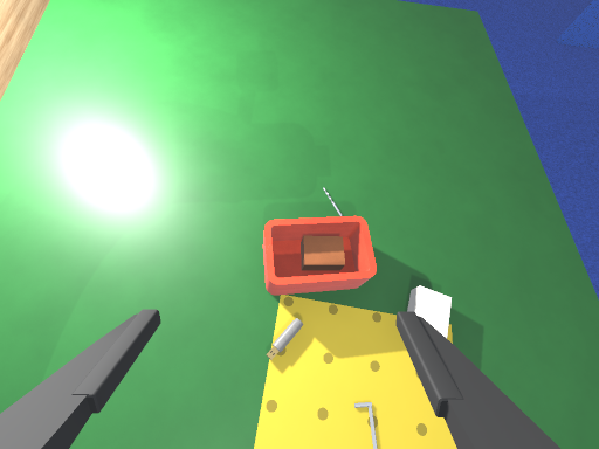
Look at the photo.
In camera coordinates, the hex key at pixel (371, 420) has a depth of 33.0 centimetres.
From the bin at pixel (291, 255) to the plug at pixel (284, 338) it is 10.1 centimetres.
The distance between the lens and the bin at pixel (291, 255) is 39.5 centimetres.
